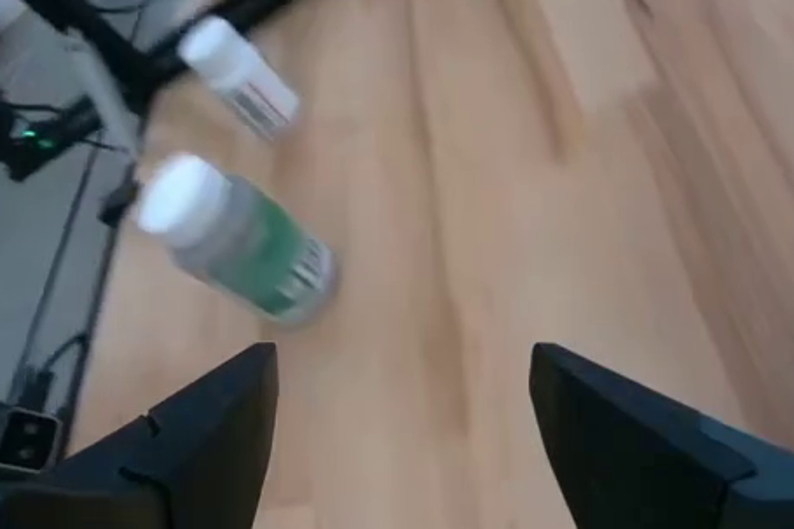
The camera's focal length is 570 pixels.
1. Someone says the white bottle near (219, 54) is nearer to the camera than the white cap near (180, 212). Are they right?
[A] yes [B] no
[B]
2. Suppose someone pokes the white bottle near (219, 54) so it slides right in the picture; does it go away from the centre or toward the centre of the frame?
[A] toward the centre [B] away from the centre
[A]
